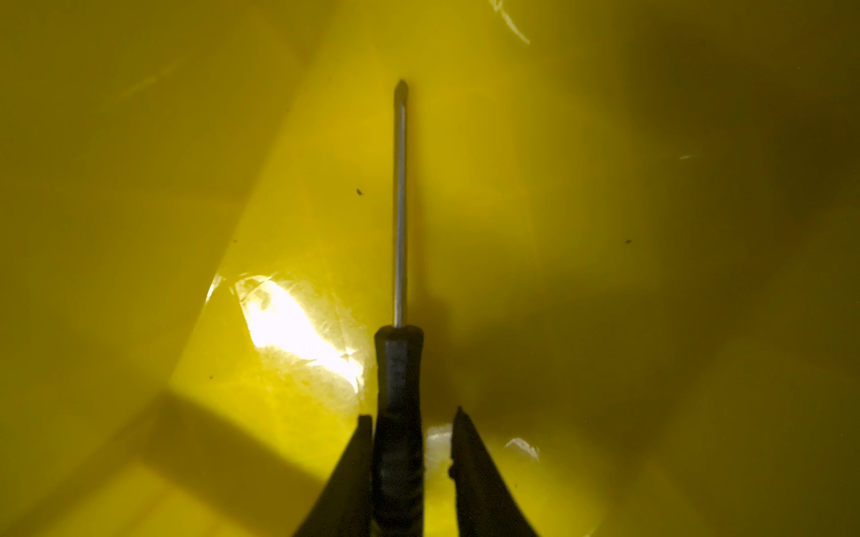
The horizontal offset in the image from the tool tip to the screwdriver located at column 398, row 444 is 0.007 m left.
The camera sees the screwdriver located at column 398, row 444 at a depth of 0.082 m.
